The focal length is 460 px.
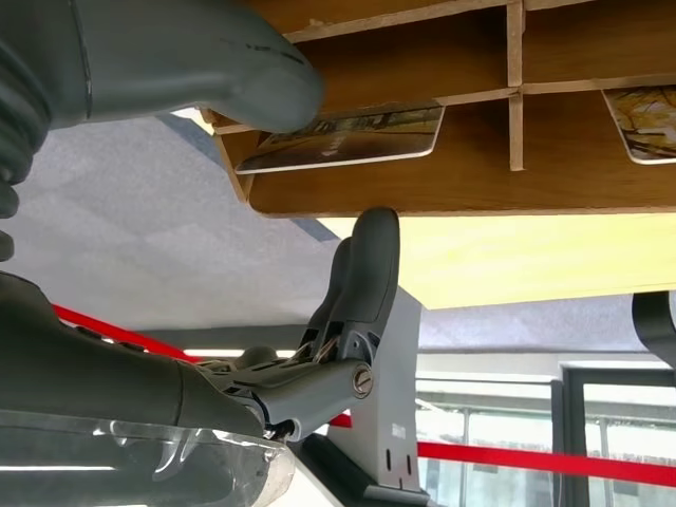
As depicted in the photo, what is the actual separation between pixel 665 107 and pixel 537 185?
3.8cm

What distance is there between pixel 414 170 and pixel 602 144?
0.06 metres

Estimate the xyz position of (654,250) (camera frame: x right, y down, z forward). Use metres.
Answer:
(0.287, -0.002, 0.421)

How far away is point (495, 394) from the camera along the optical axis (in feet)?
13.06

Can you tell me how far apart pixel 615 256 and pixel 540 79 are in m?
0.38

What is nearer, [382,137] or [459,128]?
[382,137]

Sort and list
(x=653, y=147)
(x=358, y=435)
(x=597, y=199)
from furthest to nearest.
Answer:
(x=358, y=435) > (x=597, y=199) > (x=653, y=147)

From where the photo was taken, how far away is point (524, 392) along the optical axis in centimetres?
388.7

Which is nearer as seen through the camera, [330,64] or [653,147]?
[653,147]

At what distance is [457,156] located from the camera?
0.519ft

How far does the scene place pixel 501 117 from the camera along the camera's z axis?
0.16m

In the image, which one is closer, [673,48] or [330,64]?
[673,48]

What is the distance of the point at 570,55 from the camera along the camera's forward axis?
0.13 meters

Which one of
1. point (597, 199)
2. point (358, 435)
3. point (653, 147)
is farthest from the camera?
point (358, 435)

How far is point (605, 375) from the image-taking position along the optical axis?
11.900 feet

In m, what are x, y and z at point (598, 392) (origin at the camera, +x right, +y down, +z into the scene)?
(2.056, 1.101, 3.638)

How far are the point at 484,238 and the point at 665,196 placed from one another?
31.6cm

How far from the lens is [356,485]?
3.414 ft

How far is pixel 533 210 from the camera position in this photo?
14.2cm

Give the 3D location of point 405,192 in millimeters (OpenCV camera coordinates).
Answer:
(23, -21, 157)

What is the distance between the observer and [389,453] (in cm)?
115.5

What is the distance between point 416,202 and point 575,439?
407.8cm

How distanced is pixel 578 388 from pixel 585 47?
4189 mm
